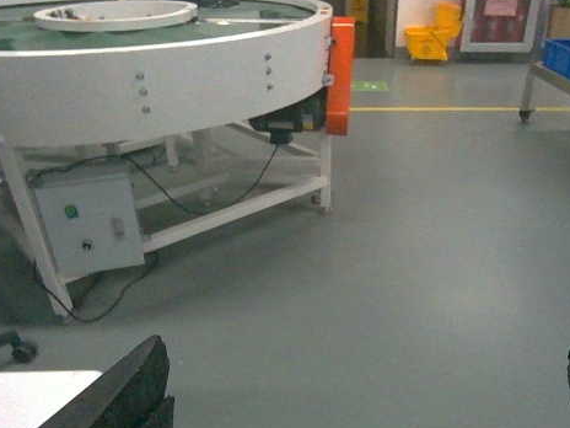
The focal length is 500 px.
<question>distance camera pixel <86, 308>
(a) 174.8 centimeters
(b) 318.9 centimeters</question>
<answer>a</answer>
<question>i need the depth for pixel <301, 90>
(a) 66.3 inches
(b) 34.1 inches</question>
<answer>a</answer>
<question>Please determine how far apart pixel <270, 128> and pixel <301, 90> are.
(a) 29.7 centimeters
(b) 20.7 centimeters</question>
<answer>a</answer>
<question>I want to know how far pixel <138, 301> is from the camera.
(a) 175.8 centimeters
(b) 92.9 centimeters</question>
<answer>a</answer>
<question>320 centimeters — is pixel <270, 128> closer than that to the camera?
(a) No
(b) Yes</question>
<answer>b</answer>
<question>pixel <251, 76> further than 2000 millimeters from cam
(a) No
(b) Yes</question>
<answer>a</answer>
